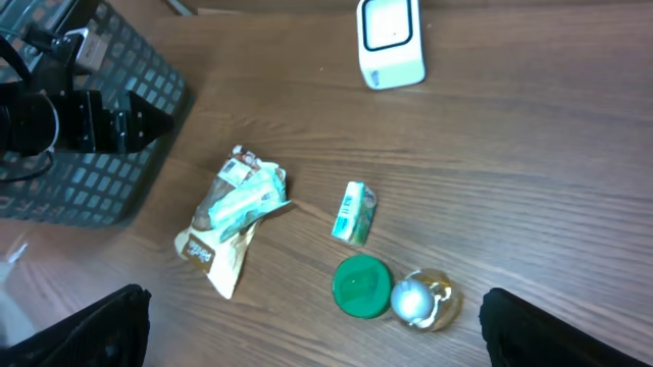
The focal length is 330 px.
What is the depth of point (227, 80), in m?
0.70
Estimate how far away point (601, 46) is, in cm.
41.1
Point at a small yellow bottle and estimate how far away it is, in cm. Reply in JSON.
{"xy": [427, 297], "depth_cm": 24.4}
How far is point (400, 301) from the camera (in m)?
0.25
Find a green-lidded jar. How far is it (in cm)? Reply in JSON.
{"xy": [361, 285], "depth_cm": 34.5}
